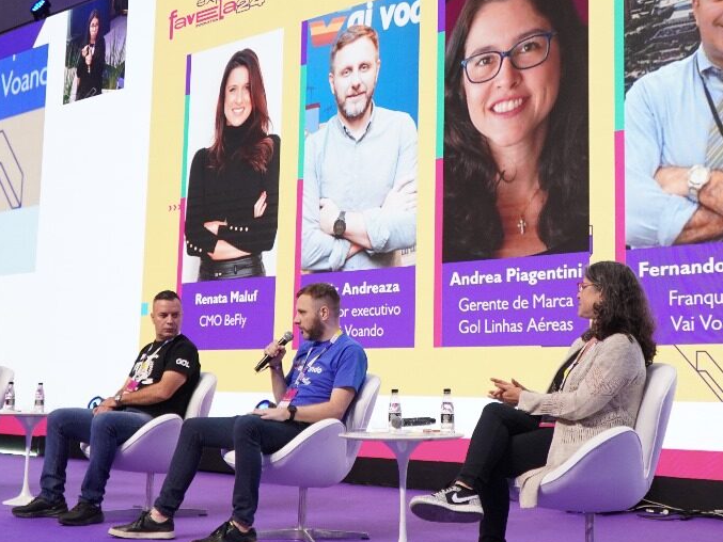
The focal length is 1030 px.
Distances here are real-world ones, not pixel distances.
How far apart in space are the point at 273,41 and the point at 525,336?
2.81 metres

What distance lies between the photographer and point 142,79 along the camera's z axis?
772 centimetres

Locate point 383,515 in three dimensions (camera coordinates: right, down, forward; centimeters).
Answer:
(11, 117, 493)

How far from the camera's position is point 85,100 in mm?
8143

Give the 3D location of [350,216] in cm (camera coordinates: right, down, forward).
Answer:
(-7, -34, 634)

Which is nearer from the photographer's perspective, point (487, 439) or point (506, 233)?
point (487, 439)

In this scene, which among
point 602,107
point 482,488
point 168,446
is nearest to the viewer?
point 482,488

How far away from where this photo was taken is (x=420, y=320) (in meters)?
5.91

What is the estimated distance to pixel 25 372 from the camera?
8244 mm

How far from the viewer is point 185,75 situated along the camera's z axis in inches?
292

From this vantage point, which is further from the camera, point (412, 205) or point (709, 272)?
point (412, 205)

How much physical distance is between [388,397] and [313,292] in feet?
7.02

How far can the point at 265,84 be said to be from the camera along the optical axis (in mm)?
6939

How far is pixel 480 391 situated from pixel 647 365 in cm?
237

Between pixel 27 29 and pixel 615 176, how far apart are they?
228 inches

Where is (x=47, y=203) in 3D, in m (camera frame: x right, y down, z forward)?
(-2.54, -0.55, 8.32)

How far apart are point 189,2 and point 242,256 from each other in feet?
6.68

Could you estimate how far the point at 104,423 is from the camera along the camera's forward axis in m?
4.34

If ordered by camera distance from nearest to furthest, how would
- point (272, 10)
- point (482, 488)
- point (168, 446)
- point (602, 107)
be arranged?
point (482, 488), point (168, 446), point (602, 107), point (272, 10)

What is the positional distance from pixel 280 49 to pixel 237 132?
64 centimetres

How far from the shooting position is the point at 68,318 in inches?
314

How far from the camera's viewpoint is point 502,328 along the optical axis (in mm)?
5534

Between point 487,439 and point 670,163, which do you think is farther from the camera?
point 670,163
